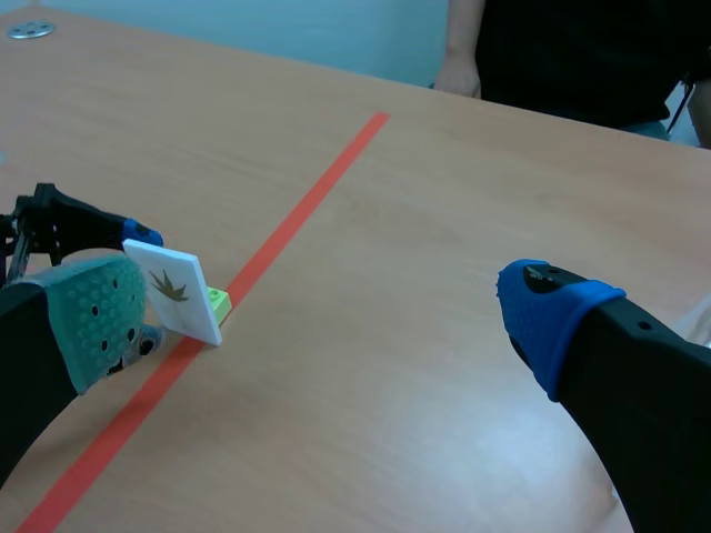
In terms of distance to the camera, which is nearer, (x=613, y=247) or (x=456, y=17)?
(x=613, y=247)

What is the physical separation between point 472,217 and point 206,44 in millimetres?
576

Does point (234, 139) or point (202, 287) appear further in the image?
point (234, 139)

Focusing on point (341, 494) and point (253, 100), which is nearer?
point (341, 494)

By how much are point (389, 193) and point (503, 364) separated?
22.4 cm

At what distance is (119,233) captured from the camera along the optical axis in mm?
311

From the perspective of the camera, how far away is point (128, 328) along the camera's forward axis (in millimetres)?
107

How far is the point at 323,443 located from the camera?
302 millimetres

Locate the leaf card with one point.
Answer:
[171, 289]

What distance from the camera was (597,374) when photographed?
0.080 m

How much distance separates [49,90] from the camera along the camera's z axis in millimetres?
625

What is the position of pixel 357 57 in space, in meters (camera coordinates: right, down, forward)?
(-0.014, -0.539, 1.124)

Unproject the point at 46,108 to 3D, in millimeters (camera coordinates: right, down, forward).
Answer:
(-437, -216, 592)

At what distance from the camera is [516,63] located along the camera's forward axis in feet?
2.444

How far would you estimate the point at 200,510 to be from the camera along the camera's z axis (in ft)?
0.895

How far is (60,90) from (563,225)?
0.707 m

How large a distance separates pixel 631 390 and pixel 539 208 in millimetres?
430

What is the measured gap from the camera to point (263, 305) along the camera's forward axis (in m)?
0.378
